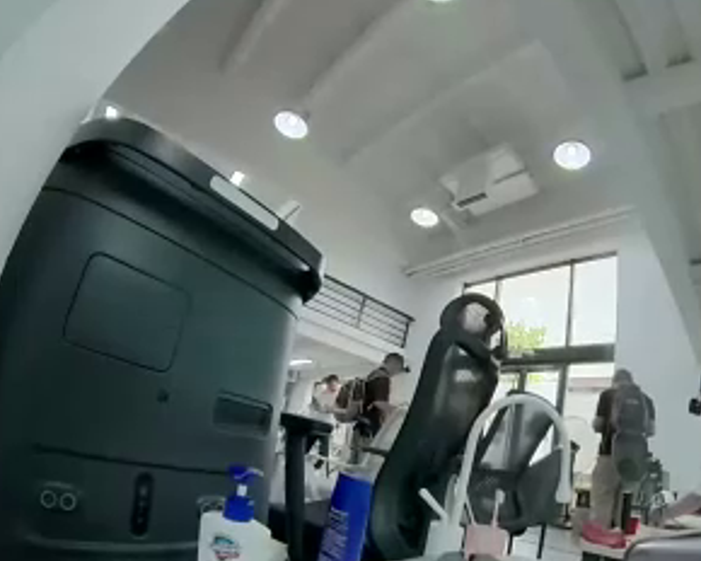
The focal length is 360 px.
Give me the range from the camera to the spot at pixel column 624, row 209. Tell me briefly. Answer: Around 4.44 m.
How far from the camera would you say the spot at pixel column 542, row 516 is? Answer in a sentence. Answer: It's about 1.34 m away.
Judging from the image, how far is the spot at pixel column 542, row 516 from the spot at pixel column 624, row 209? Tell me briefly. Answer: Roughly 4.92 m in a straight line.
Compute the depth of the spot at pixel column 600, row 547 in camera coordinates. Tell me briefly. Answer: About 0.74 m from the camera.
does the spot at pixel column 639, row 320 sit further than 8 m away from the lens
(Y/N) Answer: N
